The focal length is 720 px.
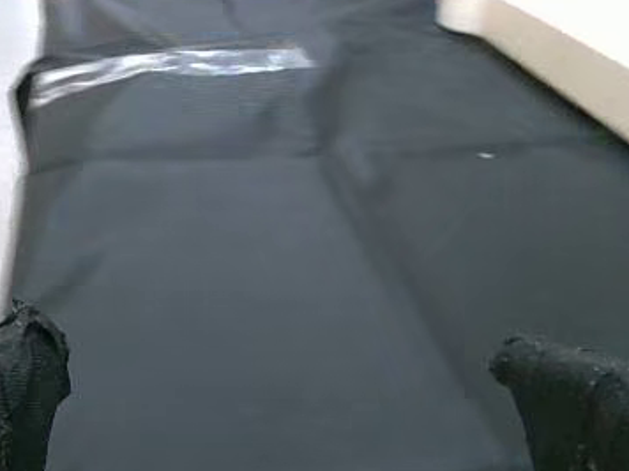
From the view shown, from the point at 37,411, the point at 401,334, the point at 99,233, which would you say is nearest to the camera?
the point at 37,411

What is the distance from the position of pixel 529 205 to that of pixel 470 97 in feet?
0.429

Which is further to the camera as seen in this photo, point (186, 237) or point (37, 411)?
point (186, 237)

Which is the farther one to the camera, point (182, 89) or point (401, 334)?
point (182, 89)

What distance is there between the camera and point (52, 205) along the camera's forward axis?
322 millimetres

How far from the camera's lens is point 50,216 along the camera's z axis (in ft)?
1.031

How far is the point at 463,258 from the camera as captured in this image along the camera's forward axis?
0.304 meters

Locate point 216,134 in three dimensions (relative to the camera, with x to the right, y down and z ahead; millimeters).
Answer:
(-54, -55, 391)

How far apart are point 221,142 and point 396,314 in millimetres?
159

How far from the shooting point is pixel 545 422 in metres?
0.095

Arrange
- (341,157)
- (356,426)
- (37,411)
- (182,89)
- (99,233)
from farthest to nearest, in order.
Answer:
1. (182,89)
2. (341,157)
3. (99,233)
4. (356,426)
5. (37,411)

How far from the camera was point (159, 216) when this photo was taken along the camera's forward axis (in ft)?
1.045

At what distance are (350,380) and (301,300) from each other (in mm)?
45

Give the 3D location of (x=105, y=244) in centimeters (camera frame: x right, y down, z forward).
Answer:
(-8.9, 0.4, 29.7)

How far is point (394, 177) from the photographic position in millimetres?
361

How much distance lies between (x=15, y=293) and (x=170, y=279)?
0.199ft

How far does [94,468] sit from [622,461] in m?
0.164

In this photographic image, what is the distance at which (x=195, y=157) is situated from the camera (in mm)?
366

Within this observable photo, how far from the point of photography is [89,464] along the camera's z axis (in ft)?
0.669

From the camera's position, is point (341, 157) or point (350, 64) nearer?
point (341, 157)

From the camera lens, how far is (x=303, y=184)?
0.351m

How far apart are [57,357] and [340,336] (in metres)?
0.170

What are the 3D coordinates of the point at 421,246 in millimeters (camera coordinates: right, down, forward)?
(44, 5, 310)
